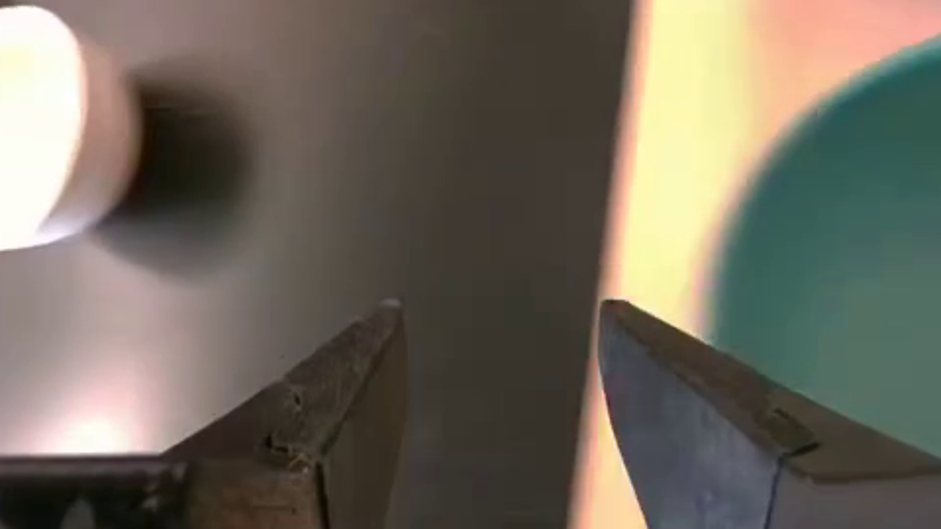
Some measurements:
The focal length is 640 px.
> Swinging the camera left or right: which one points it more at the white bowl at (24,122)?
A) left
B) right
A
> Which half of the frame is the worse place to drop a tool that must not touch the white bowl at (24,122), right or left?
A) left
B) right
A
